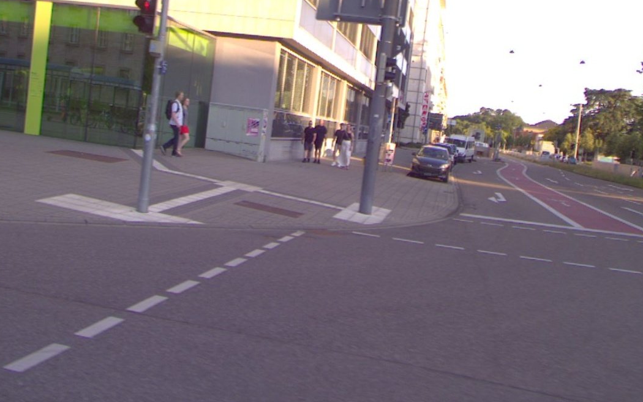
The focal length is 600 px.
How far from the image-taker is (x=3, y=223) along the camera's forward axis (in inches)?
301

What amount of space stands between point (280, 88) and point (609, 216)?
12434 mm

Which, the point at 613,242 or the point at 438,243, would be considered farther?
the point at 613,242

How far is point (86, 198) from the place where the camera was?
32.2 ft

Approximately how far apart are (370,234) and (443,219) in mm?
4312

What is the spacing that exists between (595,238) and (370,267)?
8.52 meters

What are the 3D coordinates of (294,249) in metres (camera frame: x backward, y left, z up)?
(-8.55, 0.37, -0.65)

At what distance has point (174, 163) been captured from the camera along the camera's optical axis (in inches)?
620

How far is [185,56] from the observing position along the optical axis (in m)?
21.3

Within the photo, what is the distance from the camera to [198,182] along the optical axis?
1326cm

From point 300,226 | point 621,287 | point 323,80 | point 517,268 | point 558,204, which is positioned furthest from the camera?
point 323,80

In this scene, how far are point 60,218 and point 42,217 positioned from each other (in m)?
0.22

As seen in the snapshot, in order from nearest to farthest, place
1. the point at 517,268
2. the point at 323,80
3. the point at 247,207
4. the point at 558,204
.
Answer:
1. the point at 517,268
2. the point at 247,207
3. the point at 558,204
4. the point at 323,80

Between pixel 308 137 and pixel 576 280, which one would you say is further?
pixel 308 137

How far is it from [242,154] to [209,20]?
185 inches

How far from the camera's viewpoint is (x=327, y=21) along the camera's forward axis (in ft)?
43.0

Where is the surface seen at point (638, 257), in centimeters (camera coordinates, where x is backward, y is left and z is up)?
(-1197, -621, -105)

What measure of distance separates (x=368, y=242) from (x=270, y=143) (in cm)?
1211

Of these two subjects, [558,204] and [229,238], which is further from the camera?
[558,204]

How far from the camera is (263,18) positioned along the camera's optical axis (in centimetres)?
2034

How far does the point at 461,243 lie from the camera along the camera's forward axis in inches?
441

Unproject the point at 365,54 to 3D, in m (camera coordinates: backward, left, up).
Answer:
(-37.13, -2.74, 8.79)

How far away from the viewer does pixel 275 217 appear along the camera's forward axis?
432 inches
